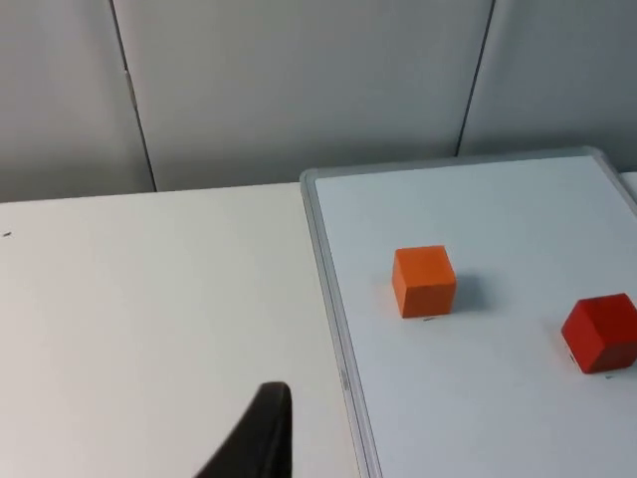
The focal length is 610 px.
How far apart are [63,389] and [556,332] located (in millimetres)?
468

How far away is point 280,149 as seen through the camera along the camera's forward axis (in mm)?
775

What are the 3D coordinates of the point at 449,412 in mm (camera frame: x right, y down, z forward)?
(112, 143, 542)

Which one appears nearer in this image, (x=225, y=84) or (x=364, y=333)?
(x=364, y=333)

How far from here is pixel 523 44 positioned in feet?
2.305

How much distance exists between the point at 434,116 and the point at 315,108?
15.1 cm

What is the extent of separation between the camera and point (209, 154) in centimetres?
77.0

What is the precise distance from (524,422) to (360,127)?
40.0cm

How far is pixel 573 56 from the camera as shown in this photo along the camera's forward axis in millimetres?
722

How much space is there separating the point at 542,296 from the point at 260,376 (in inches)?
11.82

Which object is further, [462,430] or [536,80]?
[536,80]

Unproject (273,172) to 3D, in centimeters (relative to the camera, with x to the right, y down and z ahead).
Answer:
(-6.4, -10.2, 80.1)

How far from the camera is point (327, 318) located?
612 millimetres

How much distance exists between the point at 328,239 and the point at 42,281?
12.02 inches

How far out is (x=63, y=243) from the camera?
2.229ft

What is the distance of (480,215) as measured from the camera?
713 mm

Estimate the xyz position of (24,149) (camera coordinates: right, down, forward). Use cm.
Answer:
(-35.3, -11.9, 73.0)

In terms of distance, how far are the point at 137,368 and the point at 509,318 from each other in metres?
0.363

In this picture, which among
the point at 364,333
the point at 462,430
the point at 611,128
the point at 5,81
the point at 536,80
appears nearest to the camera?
the point at 462,430

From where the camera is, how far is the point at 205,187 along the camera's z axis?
0.806m

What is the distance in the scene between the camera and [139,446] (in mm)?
521

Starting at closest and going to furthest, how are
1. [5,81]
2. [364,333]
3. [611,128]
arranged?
1. [364,333]
2. [5,81]
3. [611,128]

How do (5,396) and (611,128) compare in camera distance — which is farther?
(611,128)
